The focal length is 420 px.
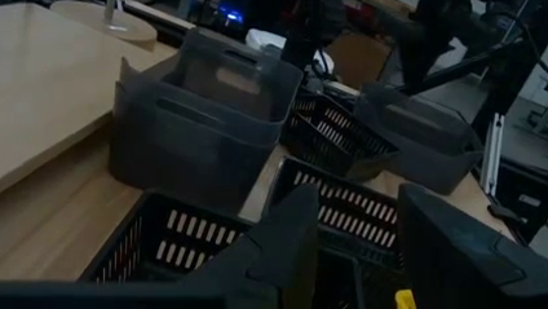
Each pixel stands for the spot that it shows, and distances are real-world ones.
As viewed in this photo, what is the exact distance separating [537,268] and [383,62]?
2389 mm

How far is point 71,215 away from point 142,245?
6.4cm

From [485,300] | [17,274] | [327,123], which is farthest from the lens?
[327,123]

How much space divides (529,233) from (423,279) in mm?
858

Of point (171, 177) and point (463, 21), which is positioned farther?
point (463, 21)

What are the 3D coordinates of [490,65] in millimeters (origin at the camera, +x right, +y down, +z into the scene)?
(375, -154, 677)

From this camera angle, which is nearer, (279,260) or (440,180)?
(279,260)

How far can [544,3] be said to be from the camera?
0.614 m

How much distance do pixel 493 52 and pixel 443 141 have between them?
0.568 ft

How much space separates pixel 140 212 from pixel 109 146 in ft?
0.415

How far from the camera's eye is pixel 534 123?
3.588 m

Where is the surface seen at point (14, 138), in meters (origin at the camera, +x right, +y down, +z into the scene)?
(-0.185, -0.012, 0.323)

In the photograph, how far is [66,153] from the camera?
37.7 centimetres

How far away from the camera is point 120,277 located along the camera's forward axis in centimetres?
26.8

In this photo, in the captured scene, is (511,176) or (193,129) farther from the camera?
(511,176)

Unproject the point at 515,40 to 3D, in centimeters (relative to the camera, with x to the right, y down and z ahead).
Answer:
(40.9, -19.3, 65.7)

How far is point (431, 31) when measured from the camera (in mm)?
533

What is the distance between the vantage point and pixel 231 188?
1.186 feet

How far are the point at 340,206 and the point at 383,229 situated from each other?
47 millimetres

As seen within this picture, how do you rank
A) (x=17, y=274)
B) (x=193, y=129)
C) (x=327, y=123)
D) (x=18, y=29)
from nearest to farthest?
(x=17, y=274) → (x=193, y=129) → (x=18, y=29) → (x=327, y=123)

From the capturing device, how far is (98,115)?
0.385 metres

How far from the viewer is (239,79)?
0.501 m

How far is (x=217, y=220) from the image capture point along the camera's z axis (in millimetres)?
297
